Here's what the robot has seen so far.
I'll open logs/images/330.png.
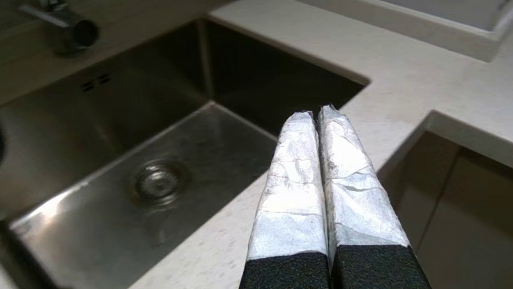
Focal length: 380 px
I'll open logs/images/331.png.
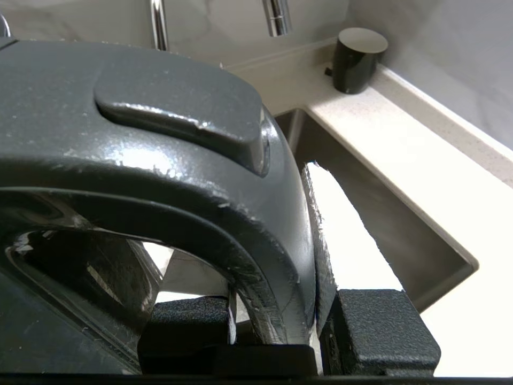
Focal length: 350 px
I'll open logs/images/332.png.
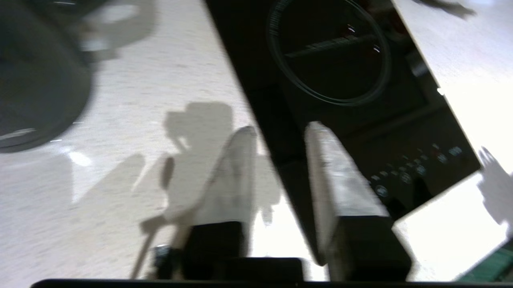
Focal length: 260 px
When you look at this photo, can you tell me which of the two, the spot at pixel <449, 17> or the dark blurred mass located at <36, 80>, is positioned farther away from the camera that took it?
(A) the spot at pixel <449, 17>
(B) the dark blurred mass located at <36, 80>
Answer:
A
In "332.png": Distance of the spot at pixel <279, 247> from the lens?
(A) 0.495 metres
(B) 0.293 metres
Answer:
B
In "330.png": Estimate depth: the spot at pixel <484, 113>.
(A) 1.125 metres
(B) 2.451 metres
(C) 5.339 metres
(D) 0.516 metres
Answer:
D
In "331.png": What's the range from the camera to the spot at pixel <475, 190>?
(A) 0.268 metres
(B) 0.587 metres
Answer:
B
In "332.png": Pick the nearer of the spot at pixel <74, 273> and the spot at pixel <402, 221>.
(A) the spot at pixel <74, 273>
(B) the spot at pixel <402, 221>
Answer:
A
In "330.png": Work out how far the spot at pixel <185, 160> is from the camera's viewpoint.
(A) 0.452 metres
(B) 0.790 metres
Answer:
B
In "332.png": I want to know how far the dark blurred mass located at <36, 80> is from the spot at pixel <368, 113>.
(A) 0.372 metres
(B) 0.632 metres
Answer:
A
